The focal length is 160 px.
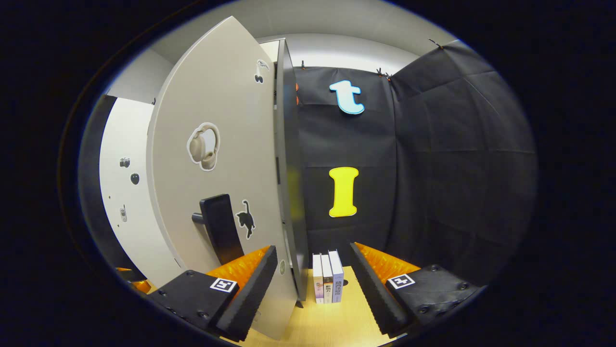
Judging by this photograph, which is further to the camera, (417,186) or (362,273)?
(417,186)

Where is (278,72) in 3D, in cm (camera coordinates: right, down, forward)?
(-7.4, -29.1, 28.5)

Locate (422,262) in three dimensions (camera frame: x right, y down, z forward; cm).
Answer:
(61.1, 51.9, 52.1)

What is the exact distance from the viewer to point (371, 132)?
2.558 ft

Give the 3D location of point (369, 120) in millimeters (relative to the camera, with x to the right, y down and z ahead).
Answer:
(353, -374, 779)

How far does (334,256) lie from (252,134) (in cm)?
51.3

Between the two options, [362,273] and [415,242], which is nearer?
[362,273]

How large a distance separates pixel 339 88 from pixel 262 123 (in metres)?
0.77

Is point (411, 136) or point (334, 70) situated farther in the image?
point (334, 70)

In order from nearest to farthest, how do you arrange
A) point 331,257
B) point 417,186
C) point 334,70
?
point 331,257 → point 417,186 → point 334,70

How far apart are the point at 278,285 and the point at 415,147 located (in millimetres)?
872

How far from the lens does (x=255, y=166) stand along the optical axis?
228mm

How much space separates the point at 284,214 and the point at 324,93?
2.597 feet

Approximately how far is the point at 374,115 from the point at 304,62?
63.9cm

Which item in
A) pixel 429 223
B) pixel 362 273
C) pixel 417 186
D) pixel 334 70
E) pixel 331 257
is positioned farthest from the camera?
pixel 334 70

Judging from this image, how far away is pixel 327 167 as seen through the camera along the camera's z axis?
765mm

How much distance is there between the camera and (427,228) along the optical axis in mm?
553

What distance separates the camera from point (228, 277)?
74 millimetres

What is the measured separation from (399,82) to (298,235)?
3.599 ft

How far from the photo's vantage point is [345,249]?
0.80 m

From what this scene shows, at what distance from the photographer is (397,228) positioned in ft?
2.49

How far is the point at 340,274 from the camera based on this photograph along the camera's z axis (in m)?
0.37

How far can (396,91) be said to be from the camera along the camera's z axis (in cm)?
71.8
